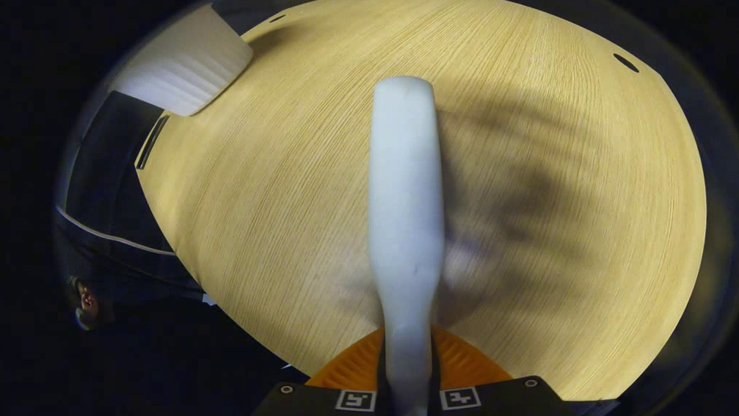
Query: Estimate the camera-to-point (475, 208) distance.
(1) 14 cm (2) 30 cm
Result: 1
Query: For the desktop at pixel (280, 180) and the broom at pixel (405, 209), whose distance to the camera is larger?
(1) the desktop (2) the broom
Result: 1
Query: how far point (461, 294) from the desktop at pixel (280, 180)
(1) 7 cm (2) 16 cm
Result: 2
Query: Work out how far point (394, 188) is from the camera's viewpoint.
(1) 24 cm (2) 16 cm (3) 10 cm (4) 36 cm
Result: 3
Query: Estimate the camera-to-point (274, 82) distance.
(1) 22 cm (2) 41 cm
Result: 1
